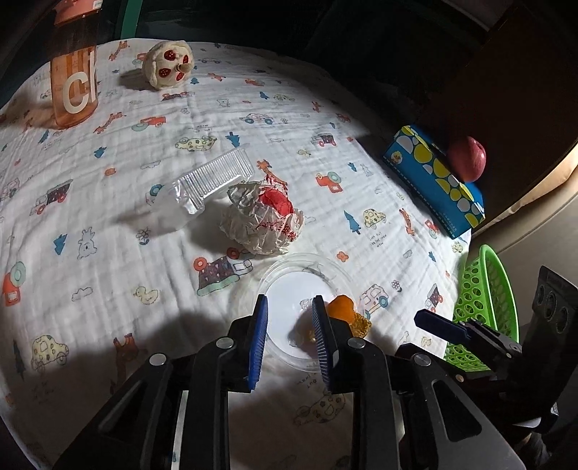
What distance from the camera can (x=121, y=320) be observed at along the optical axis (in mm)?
115

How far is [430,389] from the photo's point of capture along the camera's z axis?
4.7 cm

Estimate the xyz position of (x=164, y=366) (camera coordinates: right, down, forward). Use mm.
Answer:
(-44, 42, 61)

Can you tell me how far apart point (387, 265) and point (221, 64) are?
1.721ft

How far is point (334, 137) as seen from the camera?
0.343 metres

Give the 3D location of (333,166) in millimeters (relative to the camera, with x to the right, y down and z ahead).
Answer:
(64, -112, 294)

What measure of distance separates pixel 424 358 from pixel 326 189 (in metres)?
0.226

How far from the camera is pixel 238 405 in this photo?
0.121 meters

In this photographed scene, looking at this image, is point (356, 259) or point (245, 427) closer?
point (245, 427)

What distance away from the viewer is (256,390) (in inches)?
5.16

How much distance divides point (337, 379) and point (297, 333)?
0.104 metres

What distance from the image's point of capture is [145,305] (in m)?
0.129

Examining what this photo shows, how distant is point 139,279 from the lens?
0.135m

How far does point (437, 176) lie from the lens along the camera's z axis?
0.310 metres

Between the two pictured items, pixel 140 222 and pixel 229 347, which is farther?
pixel 140 222

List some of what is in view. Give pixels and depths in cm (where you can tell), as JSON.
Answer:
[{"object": "clear plate", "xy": [278, 276]}, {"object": "crumpled wrapper", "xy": [261, 221], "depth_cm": 14.6}]

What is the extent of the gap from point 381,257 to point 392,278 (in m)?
0.027
